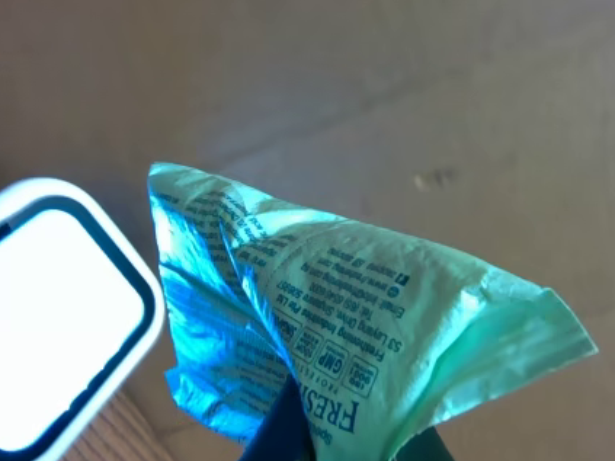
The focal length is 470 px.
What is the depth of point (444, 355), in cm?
7.6
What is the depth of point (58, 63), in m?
0.246
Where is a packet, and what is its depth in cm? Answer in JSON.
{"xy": [311, 295], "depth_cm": 8.3}
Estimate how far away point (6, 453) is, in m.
0.156
